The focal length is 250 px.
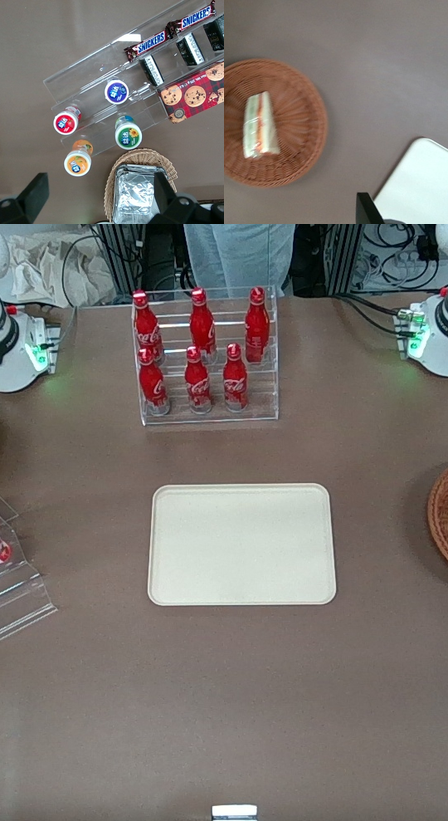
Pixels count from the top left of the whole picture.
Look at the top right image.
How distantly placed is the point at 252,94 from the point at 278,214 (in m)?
0.322

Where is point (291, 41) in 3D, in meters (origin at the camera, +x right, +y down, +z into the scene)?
(-0.103, -0.163, 0.561)

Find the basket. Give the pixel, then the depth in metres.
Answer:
(302,92), 0.557 metres

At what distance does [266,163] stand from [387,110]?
1.048ft

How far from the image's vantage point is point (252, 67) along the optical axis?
20.91 inches

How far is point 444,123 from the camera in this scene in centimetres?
61.0

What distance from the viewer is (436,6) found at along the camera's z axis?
0.564 metres

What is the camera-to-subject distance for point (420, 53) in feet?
1.901

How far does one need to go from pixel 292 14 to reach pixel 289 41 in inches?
2.31

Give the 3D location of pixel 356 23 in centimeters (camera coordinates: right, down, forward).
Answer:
(4.6, -19.9, 56.1)

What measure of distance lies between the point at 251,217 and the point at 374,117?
16.36 inches

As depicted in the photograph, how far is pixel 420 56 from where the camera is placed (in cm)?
58.1

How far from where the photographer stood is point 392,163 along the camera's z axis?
0.622 metres

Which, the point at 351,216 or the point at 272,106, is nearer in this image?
the point at 272,106

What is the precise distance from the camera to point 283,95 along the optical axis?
571 mm

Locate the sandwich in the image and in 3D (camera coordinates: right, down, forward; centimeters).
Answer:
[260,125], at (-15.7, 2.8, 50.2)

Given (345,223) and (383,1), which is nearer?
(383,1)

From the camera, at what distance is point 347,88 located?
0.586m
